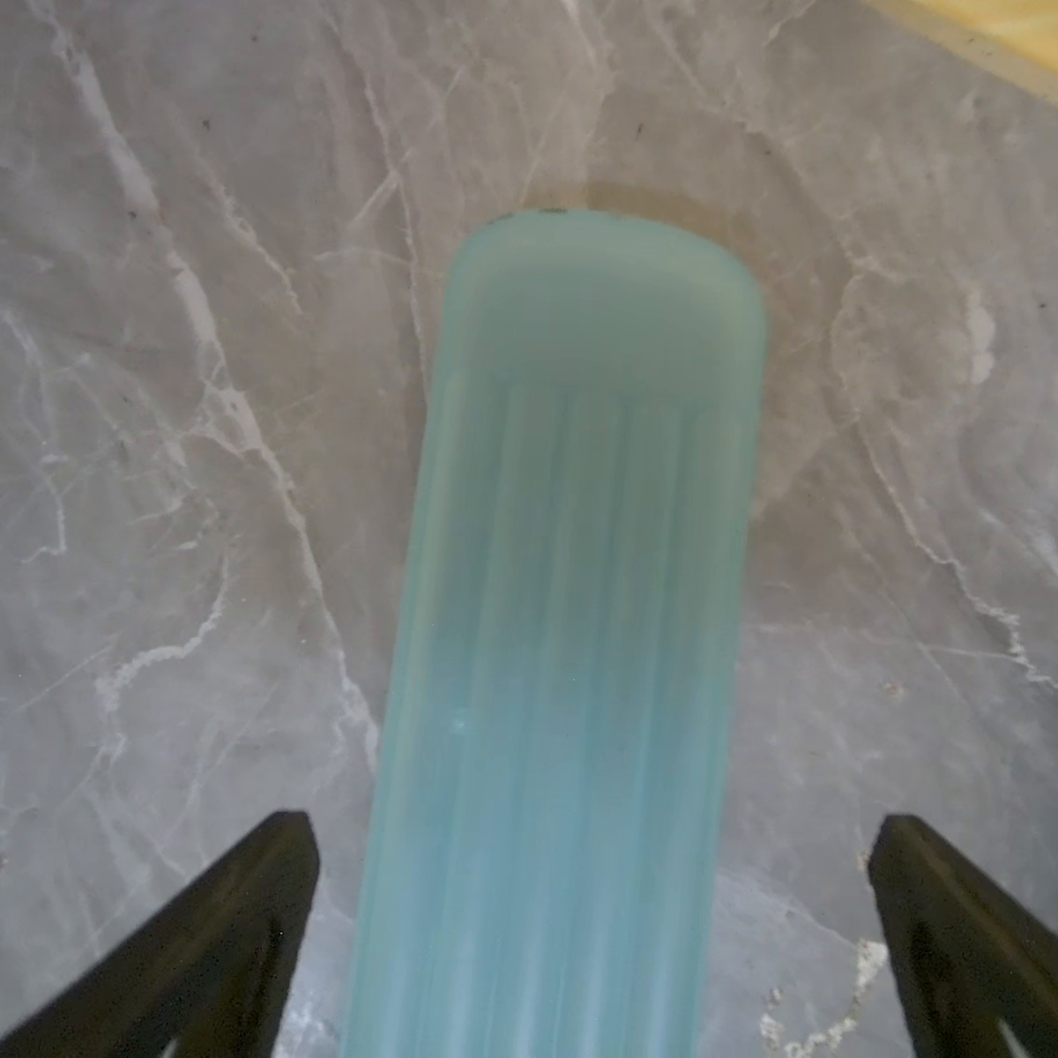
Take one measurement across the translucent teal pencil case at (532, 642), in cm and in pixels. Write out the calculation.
Actual span ≈ 8.3 cm
Edges: (399, 626), (734, 668)
Span in the image = sqrt((734 - 399)^2 + (668 - 626)^2) = 338 px
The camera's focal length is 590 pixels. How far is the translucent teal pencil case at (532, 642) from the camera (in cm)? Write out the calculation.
Distance from the camera = focal length * actual span / span in the image = 590 * 8.3 / 338 = 14.5 cm
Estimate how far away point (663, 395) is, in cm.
15.2
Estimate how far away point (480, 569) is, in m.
0.146
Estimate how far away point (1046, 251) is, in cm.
16.3
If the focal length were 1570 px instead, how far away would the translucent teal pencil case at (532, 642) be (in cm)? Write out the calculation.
Distance from the camera = focal length * actual span / span in the image = 1570 * 8.3 / 338 = 38.6 cm
